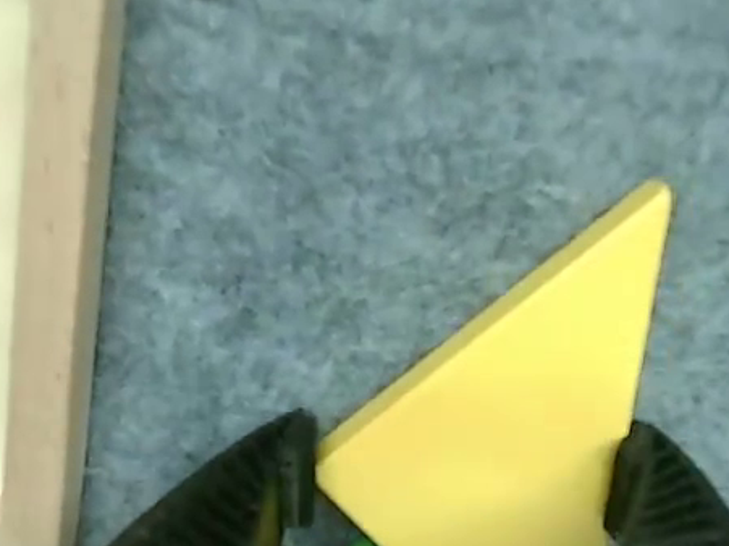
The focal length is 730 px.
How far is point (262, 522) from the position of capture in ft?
0.31

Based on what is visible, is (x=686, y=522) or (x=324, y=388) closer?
(x=686, y=522)

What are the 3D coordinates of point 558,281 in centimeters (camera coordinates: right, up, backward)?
(2.8, -0.1, -10.3)

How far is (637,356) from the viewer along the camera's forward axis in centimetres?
10.6

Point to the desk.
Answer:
(412,70)

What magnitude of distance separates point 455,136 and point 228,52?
0.04 metres

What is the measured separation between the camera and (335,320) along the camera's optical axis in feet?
0.38

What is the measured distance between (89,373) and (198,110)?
4.5 cm

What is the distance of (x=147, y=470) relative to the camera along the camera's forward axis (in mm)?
124

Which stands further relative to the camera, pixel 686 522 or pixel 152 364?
pixel 152 364

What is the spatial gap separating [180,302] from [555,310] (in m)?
0.06

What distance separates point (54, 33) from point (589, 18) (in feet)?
0.24

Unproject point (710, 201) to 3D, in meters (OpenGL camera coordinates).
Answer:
(0.051, 0.011, -0.108)

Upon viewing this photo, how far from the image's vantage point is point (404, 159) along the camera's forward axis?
10.8 cm

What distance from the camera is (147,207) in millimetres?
112

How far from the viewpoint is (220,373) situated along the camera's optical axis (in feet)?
0.39

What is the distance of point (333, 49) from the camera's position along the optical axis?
10.5 centimetres
